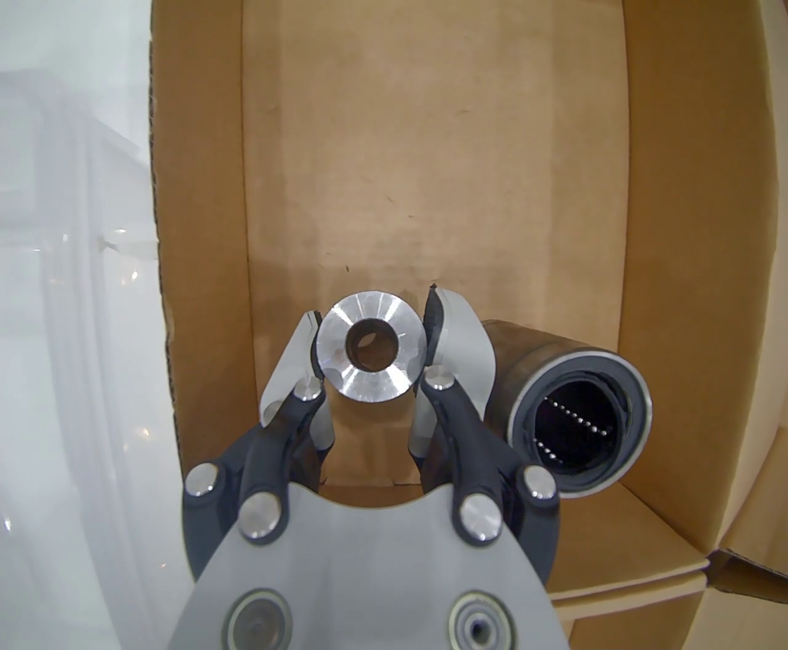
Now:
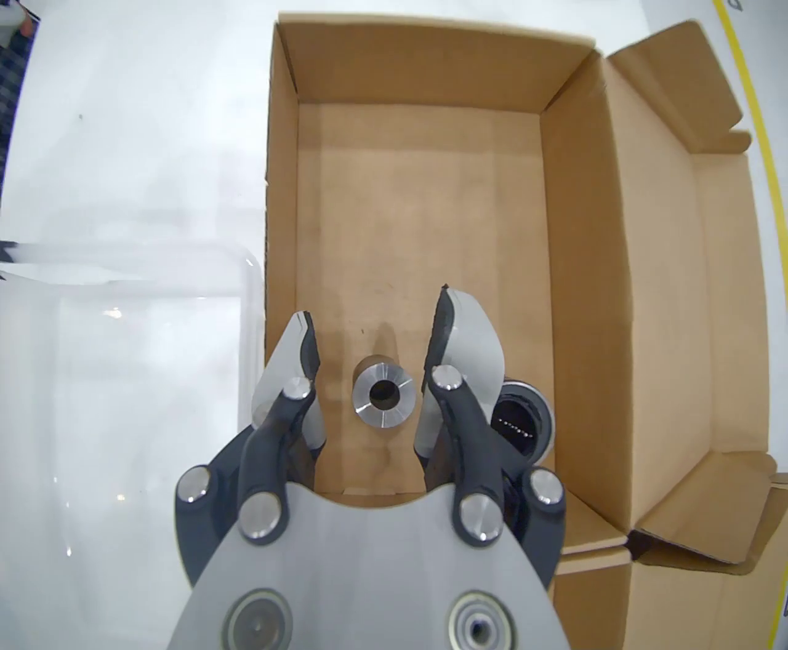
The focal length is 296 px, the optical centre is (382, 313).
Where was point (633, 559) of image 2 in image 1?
[707, 584]
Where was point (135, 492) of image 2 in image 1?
[74, 472]
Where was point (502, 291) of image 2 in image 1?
[558, 209]
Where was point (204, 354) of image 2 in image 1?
[129, 301]
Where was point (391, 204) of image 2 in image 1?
[391, 67]
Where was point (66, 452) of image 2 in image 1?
out of view
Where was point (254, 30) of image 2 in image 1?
out of view
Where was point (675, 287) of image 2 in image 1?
out of view
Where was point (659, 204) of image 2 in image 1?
out of view
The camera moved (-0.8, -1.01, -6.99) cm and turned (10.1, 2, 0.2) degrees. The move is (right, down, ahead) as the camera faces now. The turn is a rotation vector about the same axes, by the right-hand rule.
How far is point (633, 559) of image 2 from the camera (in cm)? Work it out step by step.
Match in image 1: (707, 584)
Lens distortion: too large to triangulate
Depth ≈ 15.9 cm
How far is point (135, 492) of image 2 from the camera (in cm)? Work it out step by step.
Match in image 1: (74, 472)
Lens distortion: too large to triangulate
Depth ≈ 21.0 cm
